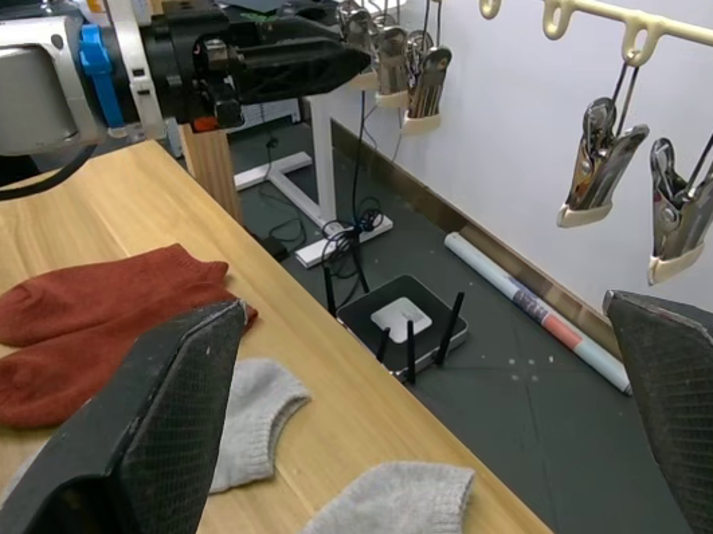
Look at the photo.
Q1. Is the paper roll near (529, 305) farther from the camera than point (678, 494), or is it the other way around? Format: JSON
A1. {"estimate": "paper roll near (529, 305)"}

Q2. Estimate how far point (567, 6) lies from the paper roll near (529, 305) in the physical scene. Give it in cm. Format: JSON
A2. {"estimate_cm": 128.8}

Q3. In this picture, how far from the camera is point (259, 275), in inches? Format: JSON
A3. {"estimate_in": 18.6}

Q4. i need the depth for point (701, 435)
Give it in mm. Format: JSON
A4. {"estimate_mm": 74}

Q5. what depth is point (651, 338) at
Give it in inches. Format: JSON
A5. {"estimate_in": 3.5}

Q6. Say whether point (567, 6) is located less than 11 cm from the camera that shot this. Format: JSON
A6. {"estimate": false}

